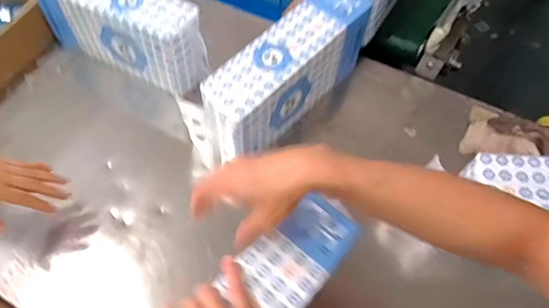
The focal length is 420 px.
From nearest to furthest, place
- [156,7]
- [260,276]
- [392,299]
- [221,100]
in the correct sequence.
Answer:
1. [260,276]
2. [221,100]
3. [156,7]
4. [392,299]

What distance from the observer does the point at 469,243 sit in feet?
1.281

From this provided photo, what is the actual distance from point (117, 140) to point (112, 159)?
0.048 meters

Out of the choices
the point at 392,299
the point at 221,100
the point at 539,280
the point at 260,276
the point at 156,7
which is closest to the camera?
the point at 539,280

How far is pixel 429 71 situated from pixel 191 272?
1.968 feet

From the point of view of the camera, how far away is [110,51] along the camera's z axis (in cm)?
81.1

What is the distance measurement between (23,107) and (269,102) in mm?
528

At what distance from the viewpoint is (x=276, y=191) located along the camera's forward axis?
0.402m

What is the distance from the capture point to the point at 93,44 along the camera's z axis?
0.816 m

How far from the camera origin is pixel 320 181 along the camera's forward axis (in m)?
0.393

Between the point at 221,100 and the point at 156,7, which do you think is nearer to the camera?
the point at 221,100

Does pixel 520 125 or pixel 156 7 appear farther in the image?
pixel 520 125

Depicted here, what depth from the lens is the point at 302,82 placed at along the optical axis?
71.4 cm

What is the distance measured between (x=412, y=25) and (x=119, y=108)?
2.554 feet

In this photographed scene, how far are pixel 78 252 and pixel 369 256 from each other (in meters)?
0.535

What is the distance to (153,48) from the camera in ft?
2.368

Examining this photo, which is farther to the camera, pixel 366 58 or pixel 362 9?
pixel 366 58

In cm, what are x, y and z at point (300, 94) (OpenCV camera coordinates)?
(4.3, -10.2, 74.0)

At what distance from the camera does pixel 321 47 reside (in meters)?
0.691

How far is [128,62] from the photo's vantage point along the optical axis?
0.823 m

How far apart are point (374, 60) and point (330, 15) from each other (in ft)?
0.726

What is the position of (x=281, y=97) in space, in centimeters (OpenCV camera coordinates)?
(1.0, -9.0, 68.0)

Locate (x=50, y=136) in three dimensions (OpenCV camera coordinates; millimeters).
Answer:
(-476, -37, 851)
